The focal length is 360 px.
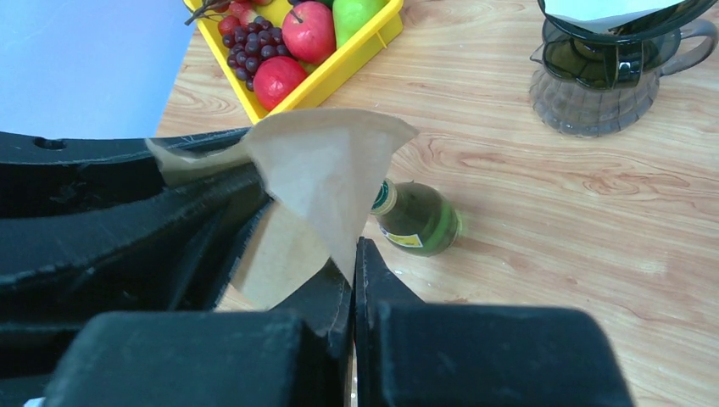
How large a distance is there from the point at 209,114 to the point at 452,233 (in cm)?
46.5

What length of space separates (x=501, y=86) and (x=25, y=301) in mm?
443

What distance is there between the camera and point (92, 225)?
0.328 feet

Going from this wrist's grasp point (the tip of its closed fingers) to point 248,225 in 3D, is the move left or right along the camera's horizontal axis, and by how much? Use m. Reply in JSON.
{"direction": "left", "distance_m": 0.041}

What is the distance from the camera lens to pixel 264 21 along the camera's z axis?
55.0cm

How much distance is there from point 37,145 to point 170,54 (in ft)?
2.28

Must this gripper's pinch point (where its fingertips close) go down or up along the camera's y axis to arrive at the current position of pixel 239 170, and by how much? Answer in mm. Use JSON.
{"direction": "up", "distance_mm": 30}

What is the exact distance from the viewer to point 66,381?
1.21 inches

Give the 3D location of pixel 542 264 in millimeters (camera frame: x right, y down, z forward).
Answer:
(188, 63, 364)

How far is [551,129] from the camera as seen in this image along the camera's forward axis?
1.271 ft

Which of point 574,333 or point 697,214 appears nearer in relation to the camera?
point 574,333

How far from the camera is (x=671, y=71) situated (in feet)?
1.09

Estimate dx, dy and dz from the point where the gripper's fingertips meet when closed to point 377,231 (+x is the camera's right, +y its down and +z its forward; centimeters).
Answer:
(3.3, 1.9, 29.5)

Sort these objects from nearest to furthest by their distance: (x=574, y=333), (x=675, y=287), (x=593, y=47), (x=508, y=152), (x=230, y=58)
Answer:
(x=574, y=333) → (x=593, y=47) → (x=675, y=287) → (x=508, y=152) → (x=230, y=58)

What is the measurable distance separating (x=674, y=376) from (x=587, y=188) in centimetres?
17.5

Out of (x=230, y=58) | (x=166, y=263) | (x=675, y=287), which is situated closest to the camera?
(x=166, y=263)

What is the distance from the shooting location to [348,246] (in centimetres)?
12.3

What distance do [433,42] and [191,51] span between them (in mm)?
461

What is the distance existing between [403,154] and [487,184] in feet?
0.35

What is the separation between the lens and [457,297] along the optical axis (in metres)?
0.39

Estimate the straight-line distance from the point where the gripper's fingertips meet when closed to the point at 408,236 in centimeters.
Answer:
16.7

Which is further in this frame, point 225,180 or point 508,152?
point 508,152

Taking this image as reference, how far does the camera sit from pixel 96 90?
0.61 meters

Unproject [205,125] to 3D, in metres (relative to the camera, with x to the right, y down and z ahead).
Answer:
(-0.254, -0.127, 0.612)

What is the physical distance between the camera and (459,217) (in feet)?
1.34

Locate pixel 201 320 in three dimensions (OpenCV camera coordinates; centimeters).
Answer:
(-1.4, 1.1, 3.4)

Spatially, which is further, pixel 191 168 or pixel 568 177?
pixel 568 177
